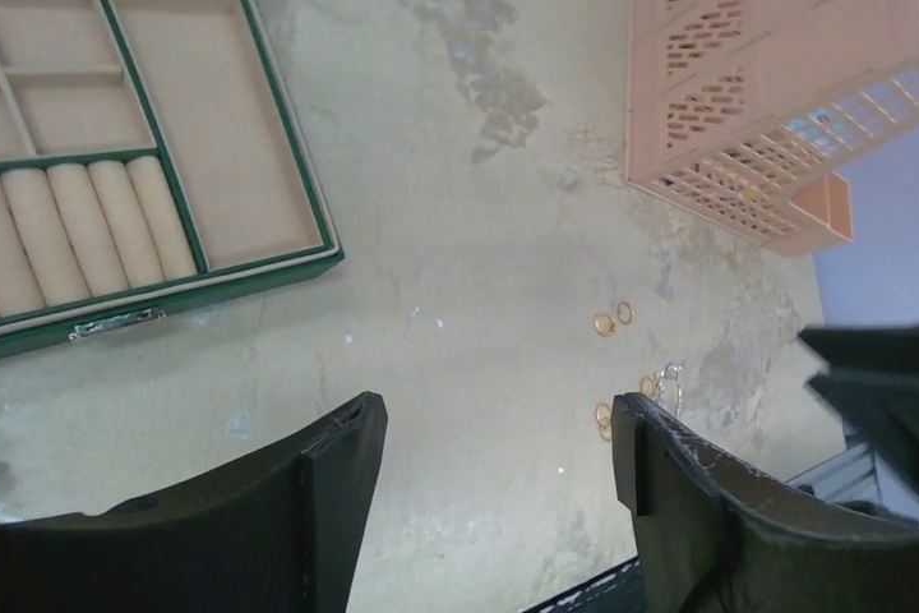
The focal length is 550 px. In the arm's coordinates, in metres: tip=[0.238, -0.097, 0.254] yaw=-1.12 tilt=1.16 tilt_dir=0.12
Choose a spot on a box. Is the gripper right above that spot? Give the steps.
Box: pixel (141, 118)
Where the gripper would land: (281, 421)
Offset right in the picture ≈ -0.094 m
Offset up in the picture ≈ 0.145 m
Picture right, in the arm's axes = (cos(yaw), sin(yaw)) = (cos(-1.12), sin(-1.12)) = (0.436, -0.900)
Picture up, in the arm's axes = (-sin(yaw), cos(yaw)) = (0.900, 0.436)
Move = offset right × picture right + offset up × picture up = -0.094 × (0.436, -0.900) + 0.145 × (0.900, 0.436) = (0.090, 0.148) m
New position = tip + move = (0.238, -0.097) + (0.090, 0.148) = (0.328, 0.051) m
Length of the move = √(0.090² + 0.148²) = 0.173 m
Lined up (within 0.02 m)? 0.173 ≥ 0.02, so no
